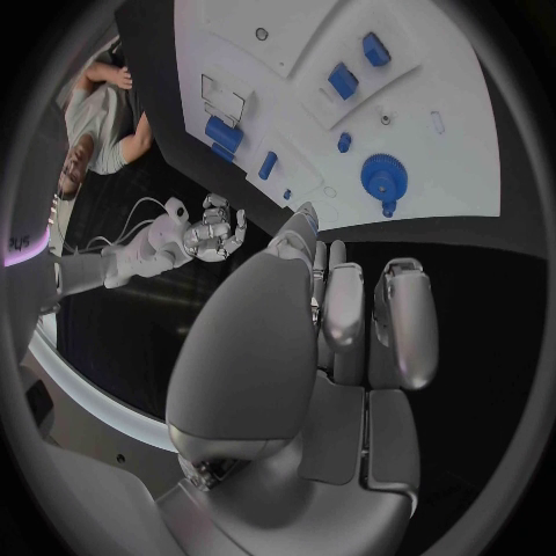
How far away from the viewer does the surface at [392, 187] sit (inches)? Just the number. 5.7
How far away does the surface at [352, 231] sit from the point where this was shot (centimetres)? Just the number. 31.6
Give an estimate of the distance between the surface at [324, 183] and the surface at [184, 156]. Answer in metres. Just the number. 0.420
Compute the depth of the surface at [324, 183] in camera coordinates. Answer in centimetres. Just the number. 23.5
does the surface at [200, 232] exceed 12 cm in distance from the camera yes
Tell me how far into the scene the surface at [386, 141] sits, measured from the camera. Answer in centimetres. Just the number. 12.0
